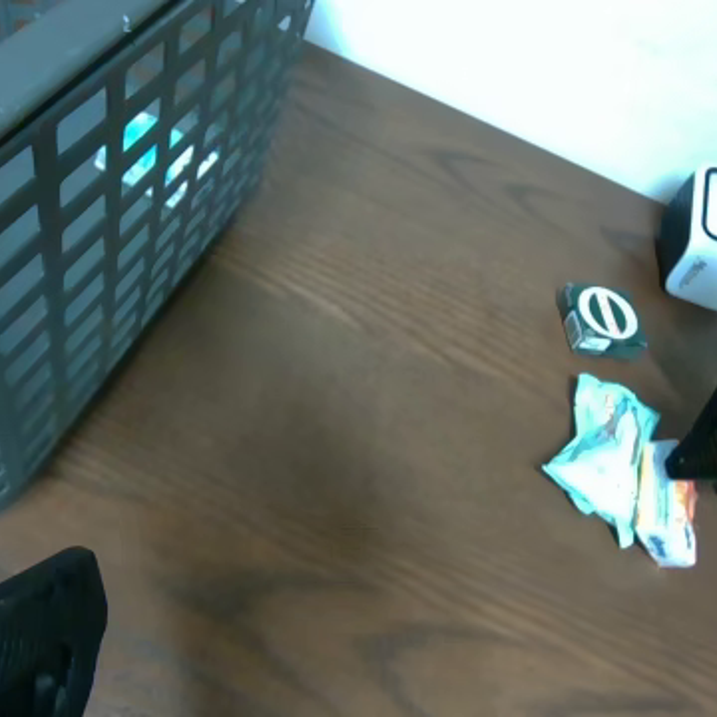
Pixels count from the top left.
Operator: Which would be closer to the fingertips, the grey basket at x=0, y=210 or the crinkled turquoise plastic packet at x=594, y=469?
Robot: grey basket
